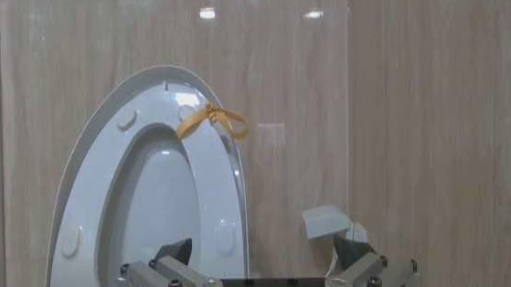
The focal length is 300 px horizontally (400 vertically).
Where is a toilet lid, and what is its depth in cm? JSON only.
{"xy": [142, 188], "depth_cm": 64.3}
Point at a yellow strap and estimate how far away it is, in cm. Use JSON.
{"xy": [215, 114], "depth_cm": 61.3}
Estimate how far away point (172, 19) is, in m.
0.907
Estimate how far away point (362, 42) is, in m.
0.779
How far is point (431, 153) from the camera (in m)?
0.472
